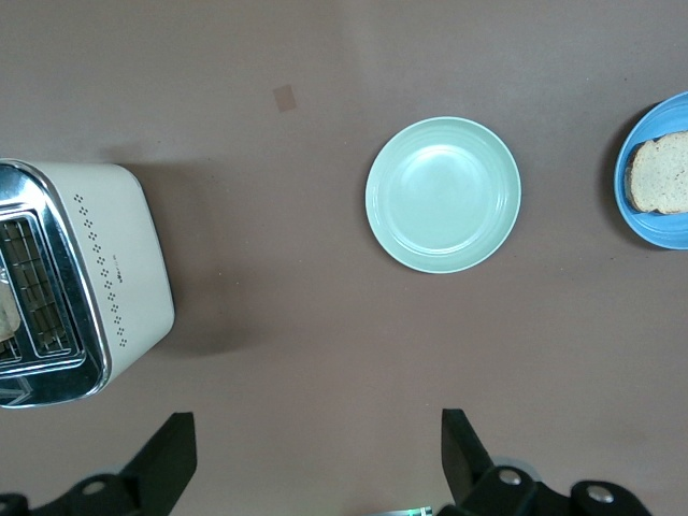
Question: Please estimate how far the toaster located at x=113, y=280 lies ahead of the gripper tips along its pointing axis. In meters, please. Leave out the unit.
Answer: 0.283

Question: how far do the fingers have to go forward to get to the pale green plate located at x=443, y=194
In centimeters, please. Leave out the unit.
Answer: 39.5

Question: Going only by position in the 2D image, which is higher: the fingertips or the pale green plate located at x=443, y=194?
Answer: the pale green plate located at x=443, y=194

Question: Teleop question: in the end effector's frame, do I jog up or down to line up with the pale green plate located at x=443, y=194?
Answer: up

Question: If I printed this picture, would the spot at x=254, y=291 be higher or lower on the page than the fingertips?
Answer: higher

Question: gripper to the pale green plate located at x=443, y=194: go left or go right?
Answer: right

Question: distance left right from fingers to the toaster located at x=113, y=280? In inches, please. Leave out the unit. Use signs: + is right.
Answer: -9.5

